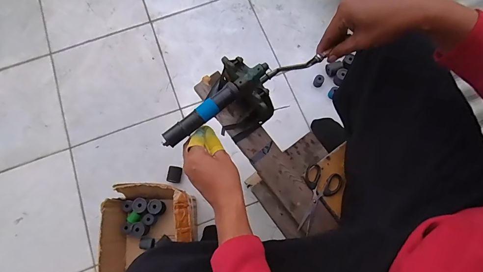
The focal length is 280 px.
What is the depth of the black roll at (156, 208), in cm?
86.6
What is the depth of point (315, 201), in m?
0.580
